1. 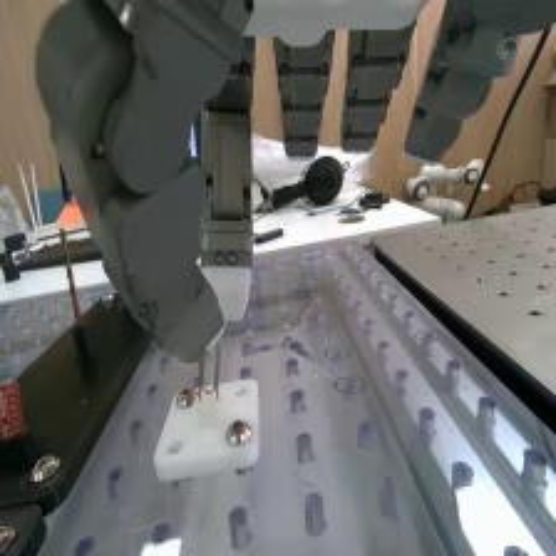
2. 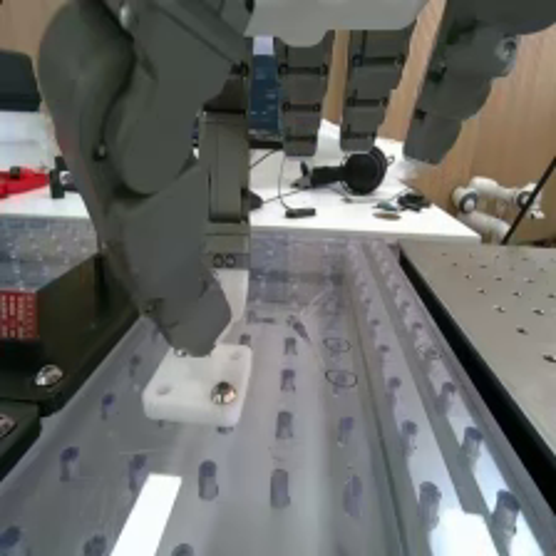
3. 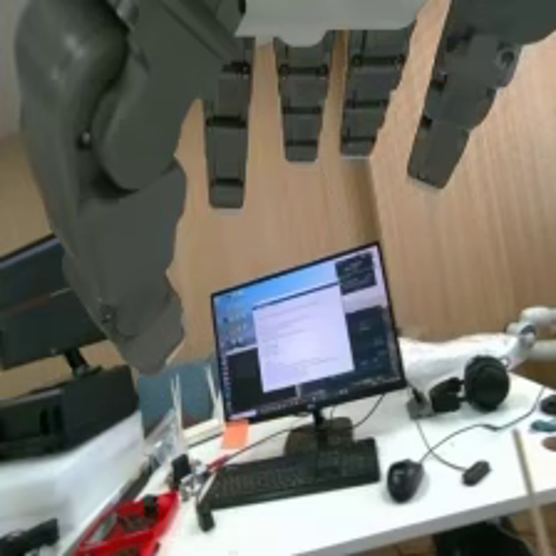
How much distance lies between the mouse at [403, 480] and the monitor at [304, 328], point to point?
about 0.439 m
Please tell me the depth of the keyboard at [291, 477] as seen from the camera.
about 0.799 m
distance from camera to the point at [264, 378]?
about 1.024 m
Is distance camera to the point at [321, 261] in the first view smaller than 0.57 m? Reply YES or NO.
YES
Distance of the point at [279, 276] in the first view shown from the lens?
about 0.302 m
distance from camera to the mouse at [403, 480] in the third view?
about 0.656 m
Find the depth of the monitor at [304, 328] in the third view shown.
about 1.018 m
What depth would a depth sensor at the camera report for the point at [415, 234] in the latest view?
about 1.831 m
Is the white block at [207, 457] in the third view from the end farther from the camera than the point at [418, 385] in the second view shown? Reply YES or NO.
NO
